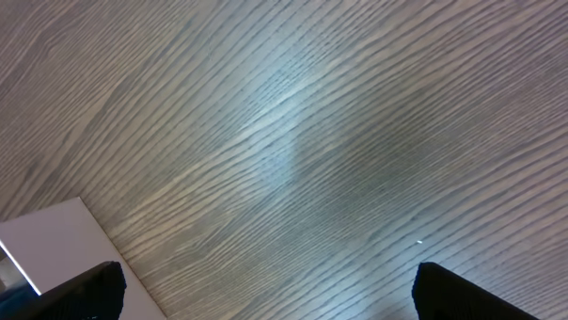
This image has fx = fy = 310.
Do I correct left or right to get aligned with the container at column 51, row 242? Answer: Left
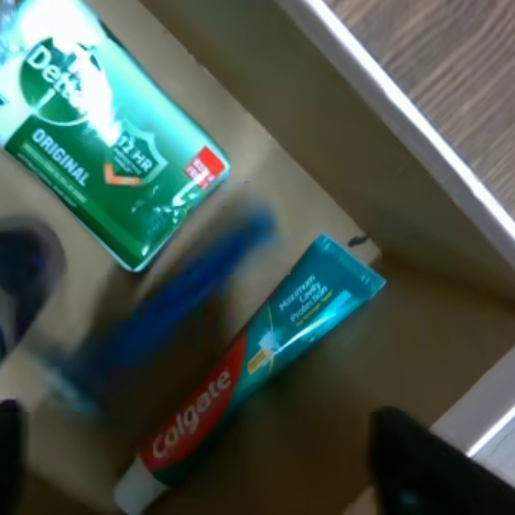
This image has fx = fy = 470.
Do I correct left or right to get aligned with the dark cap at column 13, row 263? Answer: Left
